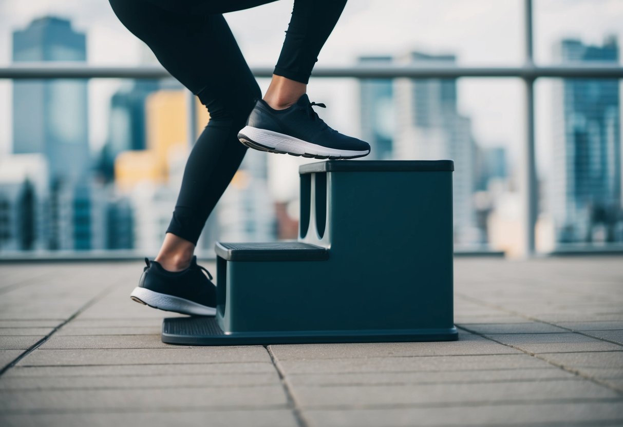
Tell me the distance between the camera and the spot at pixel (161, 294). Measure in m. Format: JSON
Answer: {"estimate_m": 2.2}
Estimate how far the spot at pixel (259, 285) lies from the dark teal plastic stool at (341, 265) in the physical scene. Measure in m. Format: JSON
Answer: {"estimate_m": 0.2}
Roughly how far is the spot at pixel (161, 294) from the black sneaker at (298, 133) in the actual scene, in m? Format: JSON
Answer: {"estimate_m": 0.5}
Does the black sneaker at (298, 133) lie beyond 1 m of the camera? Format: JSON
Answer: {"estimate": true}
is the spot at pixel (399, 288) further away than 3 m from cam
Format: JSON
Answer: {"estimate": false}
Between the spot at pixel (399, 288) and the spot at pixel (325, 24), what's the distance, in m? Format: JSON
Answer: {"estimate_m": 0.6}
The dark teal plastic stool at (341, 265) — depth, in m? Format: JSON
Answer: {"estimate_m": 2.1}
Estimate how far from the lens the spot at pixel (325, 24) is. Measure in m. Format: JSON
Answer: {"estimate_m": 2.1}
